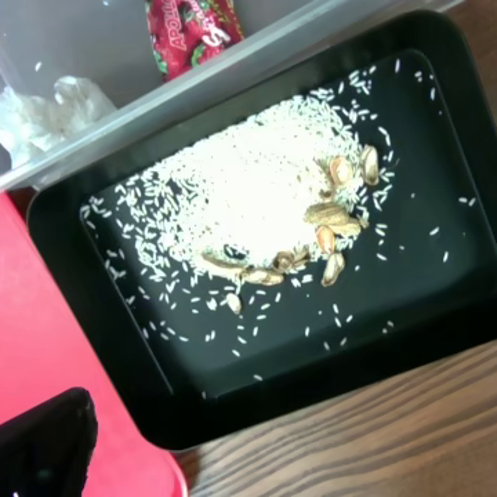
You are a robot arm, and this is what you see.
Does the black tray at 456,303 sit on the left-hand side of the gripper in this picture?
no

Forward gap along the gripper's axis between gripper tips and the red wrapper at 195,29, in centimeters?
about 21.7 centimeters

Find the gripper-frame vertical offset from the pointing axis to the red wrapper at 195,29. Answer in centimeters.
up by 7.9 centimeters

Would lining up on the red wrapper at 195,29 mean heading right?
no

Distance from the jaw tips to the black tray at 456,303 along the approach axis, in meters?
about 0.184 meters

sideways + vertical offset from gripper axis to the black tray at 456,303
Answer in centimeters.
right by 9.7 centimeters, then down by 8.6 centimeters

